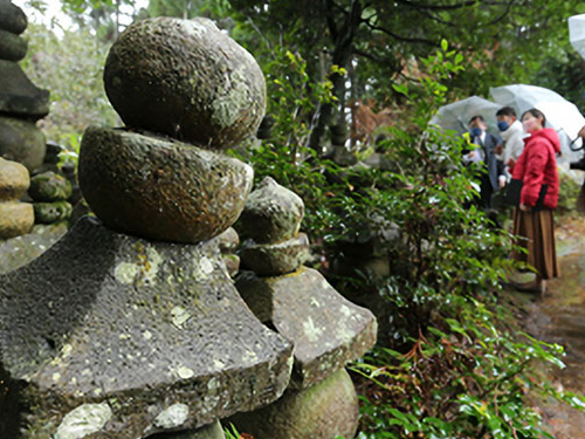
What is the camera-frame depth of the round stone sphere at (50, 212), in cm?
238.1
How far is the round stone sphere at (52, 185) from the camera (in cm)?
240.2
